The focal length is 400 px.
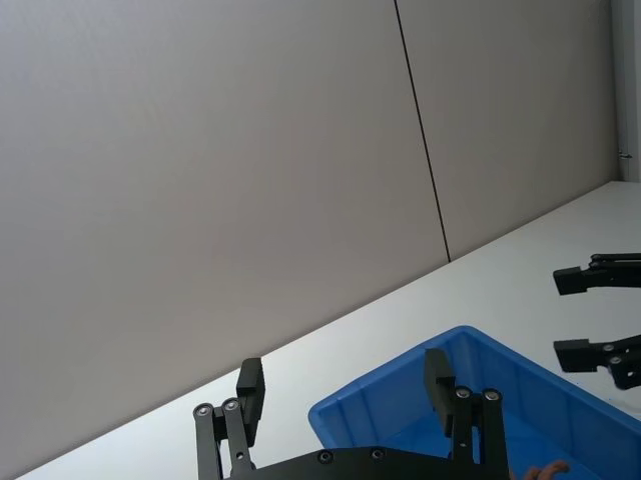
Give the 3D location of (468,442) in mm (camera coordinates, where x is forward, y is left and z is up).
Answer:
(142, -53, -76)

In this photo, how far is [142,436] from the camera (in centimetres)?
47.1

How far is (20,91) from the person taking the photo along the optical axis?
414mm

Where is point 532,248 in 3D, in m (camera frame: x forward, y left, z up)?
(0.629, -0.337, -0.023)

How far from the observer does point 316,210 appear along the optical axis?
1.864ft

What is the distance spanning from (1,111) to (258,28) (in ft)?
0.99

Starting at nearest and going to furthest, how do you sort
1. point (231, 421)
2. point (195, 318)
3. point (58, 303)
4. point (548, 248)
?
point (231, 421)
point (58, 303)
point (195, 318)
point (548, 248)

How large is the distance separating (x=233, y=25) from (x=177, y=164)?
7.30 inches

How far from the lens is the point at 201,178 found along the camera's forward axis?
0.50 m

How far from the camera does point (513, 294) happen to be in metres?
0.53

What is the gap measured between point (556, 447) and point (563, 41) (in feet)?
2.19

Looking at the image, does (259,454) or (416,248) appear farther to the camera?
(416,248)

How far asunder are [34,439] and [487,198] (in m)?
0.74

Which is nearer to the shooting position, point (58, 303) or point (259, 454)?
point (259, 454)

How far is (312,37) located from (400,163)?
0.721 feet

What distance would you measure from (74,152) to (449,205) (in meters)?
0.54

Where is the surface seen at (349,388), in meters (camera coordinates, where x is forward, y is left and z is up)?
(0.349, -0.024, -0.137)

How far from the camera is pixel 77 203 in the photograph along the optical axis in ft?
1.48

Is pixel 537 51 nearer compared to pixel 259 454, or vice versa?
pixel 259 454

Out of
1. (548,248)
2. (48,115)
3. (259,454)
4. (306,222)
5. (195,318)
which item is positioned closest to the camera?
(259,454)

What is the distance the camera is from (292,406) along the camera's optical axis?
0.45 metres

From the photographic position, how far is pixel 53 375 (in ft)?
1.53

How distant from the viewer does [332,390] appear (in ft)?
1.50
